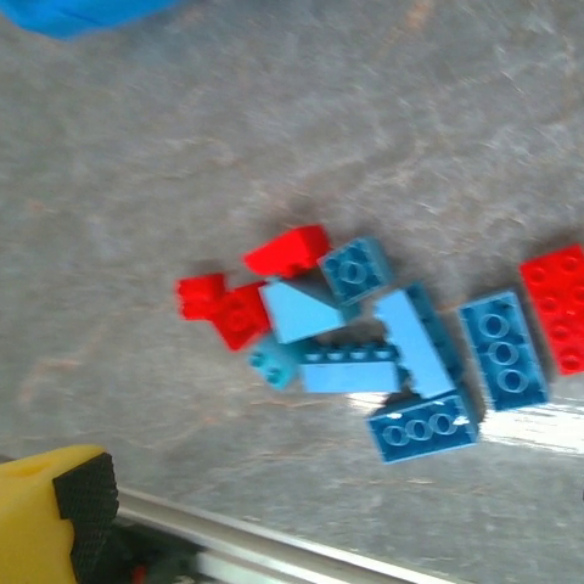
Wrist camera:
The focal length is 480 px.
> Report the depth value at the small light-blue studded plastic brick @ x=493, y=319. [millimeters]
The small light-blue studded plastic brick @ x=493, y=319 sits about 262 mm away.
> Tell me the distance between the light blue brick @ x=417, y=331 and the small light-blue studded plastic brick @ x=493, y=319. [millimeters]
Around 42 mm, point to point.
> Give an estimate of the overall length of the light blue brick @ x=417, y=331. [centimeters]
Around 6.3 cm, longest side.
